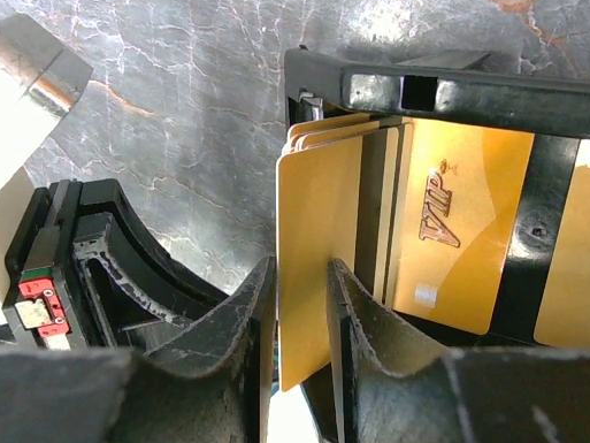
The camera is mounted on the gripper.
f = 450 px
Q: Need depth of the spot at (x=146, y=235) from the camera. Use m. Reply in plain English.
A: In camera coordinates, the spot at (x=146, y=235) has a depth of 0.178 meters.
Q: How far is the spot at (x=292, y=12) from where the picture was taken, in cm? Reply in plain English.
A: Relative to the camera, the spot at (x=292, y=12) sits at a depth of 17.6 centimeters.
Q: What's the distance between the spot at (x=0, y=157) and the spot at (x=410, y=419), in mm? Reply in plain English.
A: The distance from the spot at (x=0, y=157) to the spot at (x=410, y=419) is 112 millimeters.
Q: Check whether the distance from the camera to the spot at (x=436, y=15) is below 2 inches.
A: no
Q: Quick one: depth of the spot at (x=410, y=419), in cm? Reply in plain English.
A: The depth of the spot at (x=410, y=419) is 4.5 centimeters.
